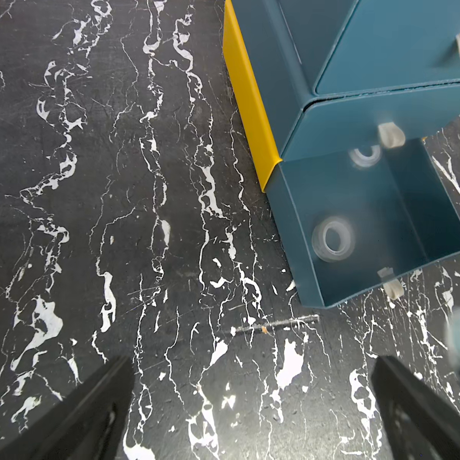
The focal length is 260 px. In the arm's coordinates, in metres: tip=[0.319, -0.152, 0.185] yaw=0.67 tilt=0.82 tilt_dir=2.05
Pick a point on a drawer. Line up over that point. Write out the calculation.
Drawer: at (392, 200)
Going straight down, the gripper lands at: (220, 338)
Offset right in the image ~ 0.218 m
Offset up in the image ~ 0.156 m
Image right, in the arm's axes = (cos(yaw), sin(yaw)) = (cos(0.67), sin(0.67)) = (0.784, 0.621)
Image up, in the arm's axes = (-sin(yaw), cos(yaw)) = (-0.621, 0.784)
Move = offset right * image right + offset up * image up = 0.218 * (0.784, 0.621) + 0.156 * (-0.621, 0.784) = (0.074, 0.258) m
Target = tip + move = (0.319, -0.152) + (0.074, 0.258) = (0.393, 0.106) m
Distance to move = sqrt(0.074**2 + 0.258**2) = 0.268 m
Lined up before the move (within 0.02 m)? 0.268 >= 0.02, so no
